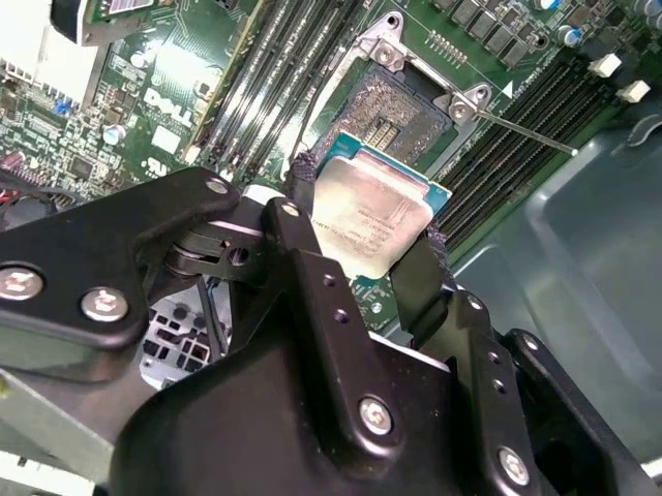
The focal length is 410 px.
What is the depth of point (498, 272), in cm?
22.7
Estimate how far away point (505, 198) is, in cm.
22.9
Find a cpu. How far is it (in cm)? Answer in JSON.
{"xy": [381, 219], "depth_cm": 14.4}
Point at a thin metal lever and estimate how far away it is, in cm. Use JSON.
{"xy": [529, 132], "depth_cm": 21.0}
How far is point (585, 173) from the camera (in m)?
0.211
